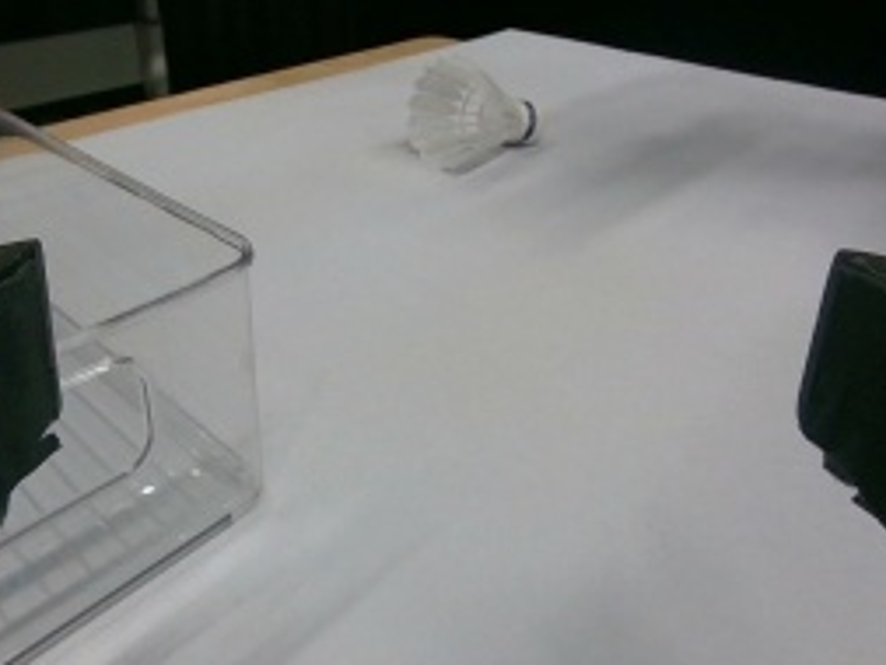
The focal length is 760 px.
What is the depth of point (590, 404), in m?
0.251
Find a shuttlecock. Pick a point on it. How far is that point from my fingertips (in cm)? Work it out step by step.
Where the fingertips would meet: at (422, 296), depth: about 11.4 cm
Shuttlecock: at (474, 120), depth: about 43.9 cm
Ahead = object depth - fingertip depth = 43.9 - 11.4 = 32.5 cm
Right of the fingertips: about 5.8 cm
Down from the fingertips: about -8.0 cm
Distance = sqrt(ahead^2 + right^2 + down^2) = sqrt(32.5^2 + 5.8^2 + (-8.0)^2) = 34.0 cm
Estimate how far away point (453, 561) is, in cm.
19.5
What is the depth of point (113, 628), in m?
0.177
